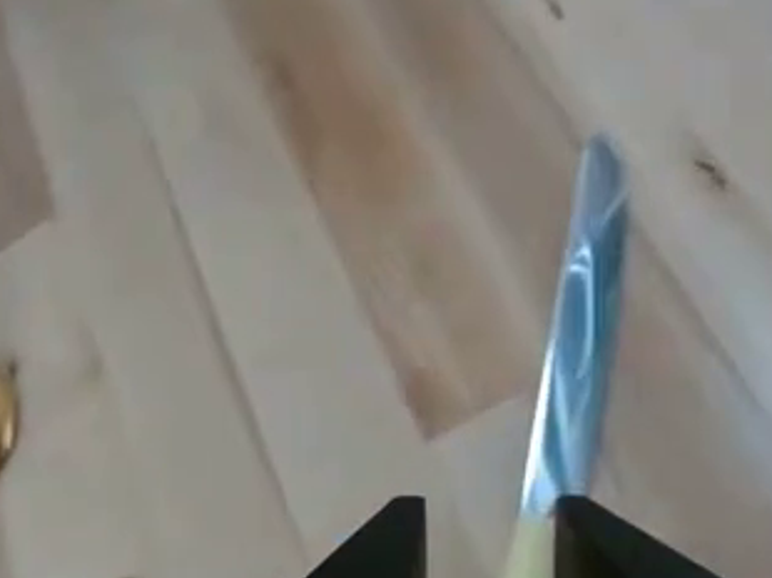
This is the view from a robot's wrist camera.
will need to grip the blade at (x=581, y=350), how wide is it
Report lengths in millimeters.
17 mm
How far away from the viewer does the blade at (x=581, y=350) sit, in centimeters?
21.4 cm
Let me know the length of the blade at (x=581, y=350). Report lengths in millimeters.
99 mm
